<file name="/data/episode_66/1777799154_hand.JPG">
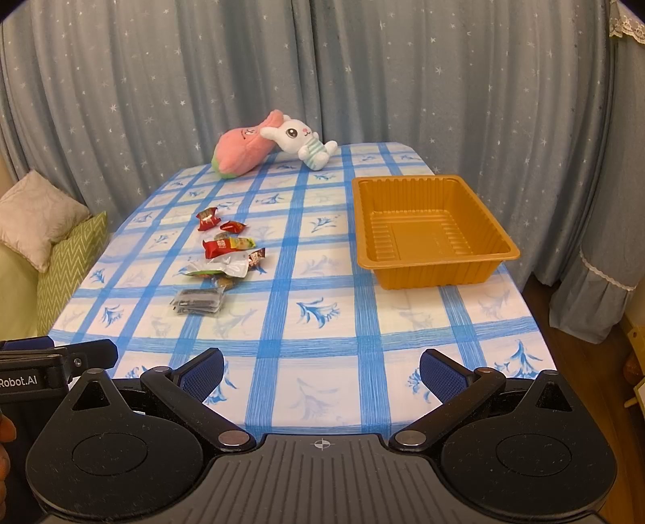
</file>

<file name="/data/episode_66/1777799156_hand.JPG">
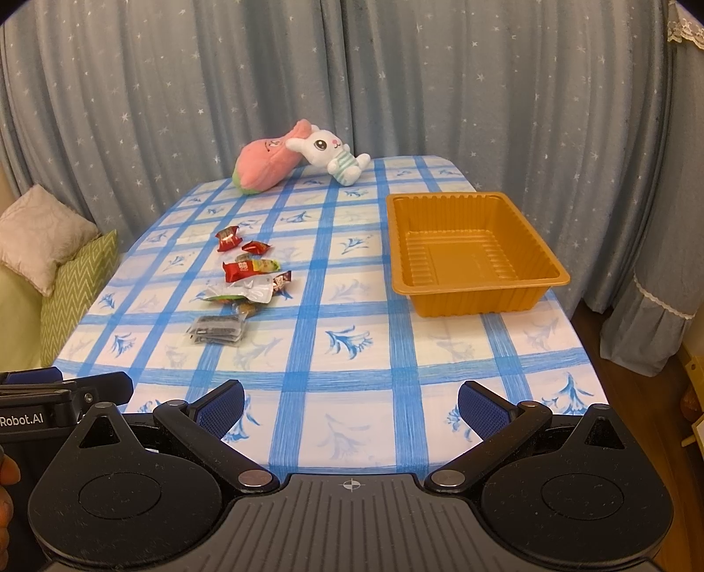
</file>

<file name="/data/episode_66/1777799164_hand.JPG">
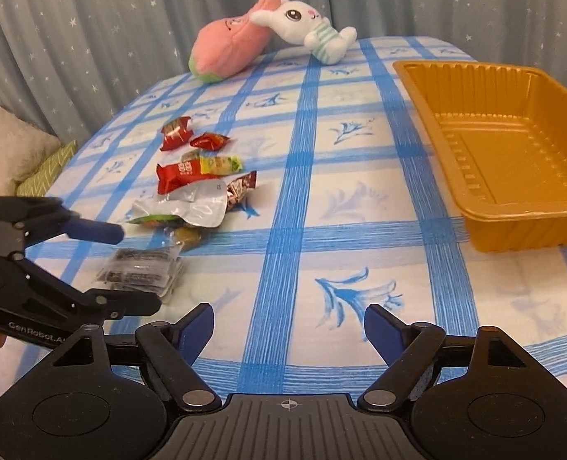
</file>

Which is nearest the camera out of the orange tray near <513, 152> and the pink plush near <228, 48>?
orange tray
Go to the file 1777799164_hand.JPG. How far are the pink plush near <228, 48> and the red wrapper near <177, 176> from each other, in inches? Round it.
14
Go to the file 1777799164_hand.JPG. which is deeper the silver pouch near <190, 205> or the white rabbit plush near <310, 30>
white rabbit plush
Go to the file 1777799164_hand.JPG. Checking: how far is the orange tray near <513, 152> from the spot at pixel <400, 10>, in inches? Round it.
25
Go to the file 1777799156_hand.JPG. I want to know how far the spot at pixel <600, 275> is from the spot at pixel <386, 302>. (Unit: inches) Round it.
53
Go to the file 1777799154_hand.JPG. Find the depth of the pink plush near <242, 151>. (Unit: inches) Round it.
28
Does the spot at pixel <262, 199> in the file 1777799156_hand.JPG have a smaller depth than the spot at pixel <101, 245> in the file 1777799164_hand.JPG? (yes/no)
no
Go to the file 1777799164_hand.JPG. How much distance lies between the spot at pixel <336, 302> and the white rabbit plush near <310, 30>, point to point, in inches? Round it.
20
